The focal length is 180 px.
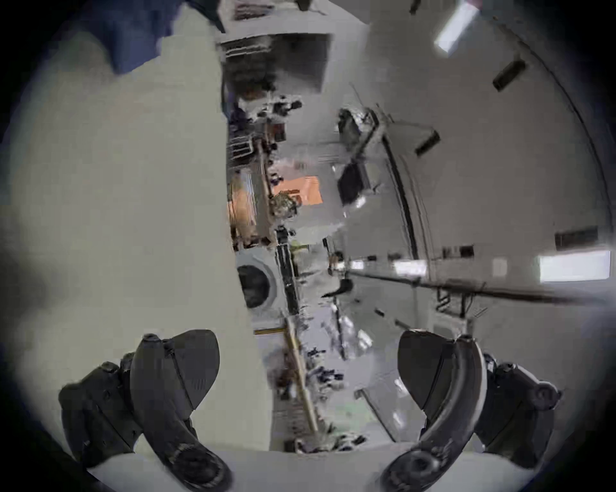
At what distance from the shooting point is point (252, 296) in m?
1.37

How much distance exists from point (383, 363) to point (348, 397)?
6.007 feet

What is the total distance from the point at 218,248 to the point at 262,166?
1.13 metres

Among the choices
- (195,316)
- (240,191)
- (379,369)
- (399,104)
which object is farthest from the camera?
(379,369)

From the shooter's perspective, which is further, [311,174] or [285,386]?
[311,174]

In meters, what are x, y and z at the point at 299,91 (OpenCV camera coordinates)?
(-0.232, -4.208, 3.783)

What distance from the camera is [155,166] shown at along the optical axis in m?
0.29

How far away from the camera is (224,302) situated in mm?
615

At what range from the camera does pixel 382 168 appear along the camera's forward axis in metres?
6.54

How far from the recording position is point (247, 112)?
294.8 centimetres

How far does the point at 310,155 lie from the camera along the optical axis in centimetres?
579.5

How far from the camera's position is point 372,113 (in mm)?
3954

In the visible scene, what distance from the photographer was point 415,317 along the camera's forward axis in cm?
599.8

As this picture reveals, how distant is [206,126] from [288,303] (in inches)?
49.53

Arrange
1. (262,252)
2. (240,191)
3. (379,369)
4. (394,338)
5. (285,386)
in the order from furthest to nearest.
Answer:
1. (394,338)
2. (379,369)
3. (285,386)
4. (240,191)
5. (262,252)

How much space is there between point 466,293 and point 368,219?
6.95 meters

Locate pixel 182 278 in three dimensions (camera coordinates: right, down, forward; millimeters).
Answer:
(-308, 80, 376)

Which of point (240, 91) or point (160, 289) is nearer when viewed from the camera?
point (160, 289)

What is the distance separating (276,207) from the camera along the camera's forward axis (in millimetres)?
1602

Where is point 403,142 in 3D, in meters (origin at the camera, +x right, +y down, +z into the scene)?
(3.170, -3.443, 4.895)

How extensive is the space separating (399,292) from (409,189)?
4.34 meters

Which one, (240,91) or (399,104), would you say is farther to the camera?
(399,104)

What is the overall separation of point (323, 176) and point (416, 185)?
11.199 ft
